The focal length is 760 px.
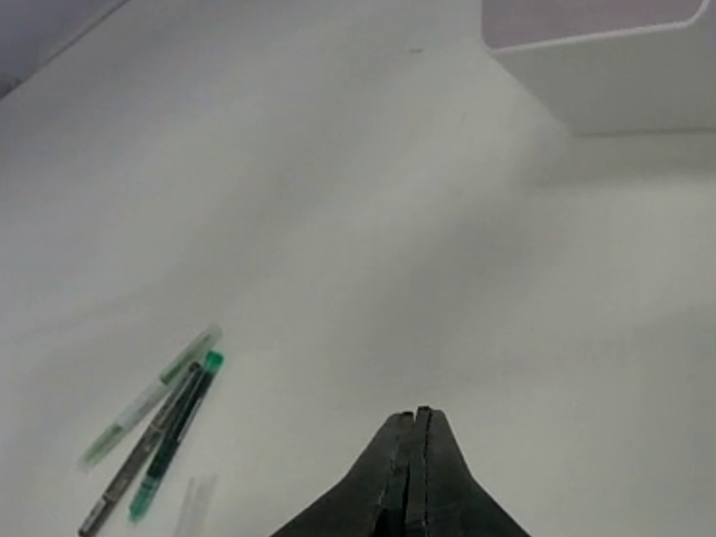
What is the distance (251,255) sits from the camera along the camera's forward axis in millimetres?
489

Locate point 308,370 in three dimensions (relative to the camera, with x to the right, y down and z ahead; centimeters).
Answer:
(-2.6, 5.5, 41.5)

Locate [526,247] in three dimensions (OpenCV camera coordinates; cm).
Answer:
(7.7, -1.0, 34.2)

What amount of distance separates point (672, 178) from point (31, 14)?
0.763 m

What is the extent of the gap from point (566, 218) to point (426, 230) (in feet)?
0.268

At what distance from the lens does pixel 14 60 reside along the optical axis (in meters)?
0.930

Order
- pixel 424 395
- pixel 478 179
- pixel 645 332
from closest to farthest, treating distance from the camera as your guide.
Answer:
pixel 645 332 → pixel 424 395 → pixel 478 179

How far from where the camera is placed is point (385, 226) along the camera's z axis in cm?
41.2

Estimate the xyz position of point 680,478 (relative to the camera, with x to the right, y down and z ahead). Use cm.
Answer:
(11.6, 7.5, 25.8)

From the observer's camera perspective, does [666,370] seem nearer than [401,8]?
Yes

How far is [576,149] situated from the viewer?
343mm

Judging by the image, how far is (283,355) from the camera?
1.422 ft

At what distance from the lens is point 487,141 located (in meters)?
0.382

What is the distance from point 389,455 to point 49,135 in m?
0.765

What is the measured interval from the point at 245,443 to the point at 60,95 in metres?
0.525

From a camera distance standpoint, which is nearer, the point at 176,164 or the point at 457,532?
the point at 457,532

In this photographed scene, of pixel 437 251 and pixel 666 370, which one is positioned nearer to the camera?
pixel 666 370

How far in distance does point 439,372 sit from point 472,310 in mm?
33

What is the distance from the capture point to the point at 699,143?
300mm

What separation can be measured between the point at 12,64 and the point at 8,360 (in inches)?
16.36

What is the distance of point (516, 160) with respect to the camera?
36.4 centimetres

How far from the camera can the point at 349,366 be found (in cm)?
39.4

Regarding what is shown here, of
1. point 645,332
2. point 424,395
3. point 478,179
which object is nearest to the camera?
point 645,332
